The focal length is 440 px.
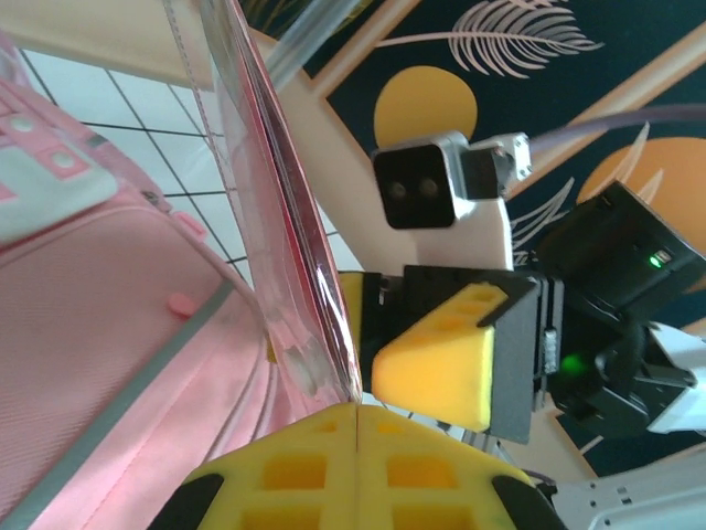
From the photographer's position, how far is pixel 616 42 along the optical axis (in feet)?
2.064

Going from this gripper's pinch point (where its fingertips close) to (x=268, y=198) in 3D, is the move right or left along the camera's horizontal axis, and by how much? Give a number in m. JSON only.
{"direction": "left", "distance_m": 0.021}

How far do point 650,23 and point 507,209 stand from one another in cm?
31.6

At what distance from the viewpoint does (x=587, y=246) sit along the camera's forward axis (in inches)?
9.11

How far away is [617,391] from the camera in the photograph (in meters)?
0.254

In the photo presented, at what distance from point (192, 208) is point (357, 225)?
0.364 metres

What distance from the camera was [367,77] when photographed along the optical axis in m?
0.776

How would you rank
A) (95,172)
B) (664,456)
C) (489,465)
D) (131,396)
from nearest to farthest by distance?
(489,465) → (131,396) → (95,172) → (664,456)

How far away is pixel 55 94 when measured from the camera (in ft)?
1.511

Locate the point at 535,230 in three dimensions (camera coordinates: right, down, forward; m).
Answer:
(0.300, -0.061, 0.708)

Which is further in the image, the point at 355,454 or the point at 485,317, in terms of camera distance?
the point at 485,317

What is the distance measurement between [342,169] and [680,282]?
0.652 m

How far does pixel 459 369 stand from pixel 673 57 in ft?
2.330

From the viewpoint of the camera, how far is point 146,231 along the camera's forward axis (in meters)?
0.294

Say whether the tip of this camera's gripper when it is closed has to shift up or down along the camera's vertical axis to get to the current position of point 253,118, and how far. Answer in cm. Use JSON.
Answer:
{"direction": "up", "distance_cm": 6.8}

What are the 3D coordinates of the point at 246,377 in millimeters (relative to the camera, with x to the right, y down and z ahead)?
(-70, 73, 293)

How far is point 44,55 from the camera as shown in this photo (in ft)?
1.575

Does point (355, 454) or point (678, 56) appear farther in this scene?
point (678, 56)

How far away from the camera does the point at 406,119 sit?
765 millimetres

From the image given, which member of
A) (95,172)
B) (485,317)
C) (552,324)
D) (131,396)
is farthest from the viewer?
(95,172)

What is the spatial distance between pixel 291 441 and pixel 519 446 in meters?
0.829

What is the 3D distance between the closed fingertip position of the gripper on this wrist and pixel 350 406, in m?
0.008

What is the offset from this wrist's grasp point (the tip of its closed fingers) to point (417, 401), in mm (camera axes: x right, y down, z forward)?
(19, 8, 42)

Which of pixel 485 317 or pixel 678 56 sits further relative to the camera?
pixel 678 56

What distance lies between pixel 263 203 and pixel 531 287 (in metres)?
0.106

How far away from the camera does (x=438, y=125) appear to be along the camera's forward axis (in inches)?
29.40

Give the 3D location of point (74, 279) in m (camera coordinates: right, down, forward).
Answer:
(-0.155, 0.007, 0.242)
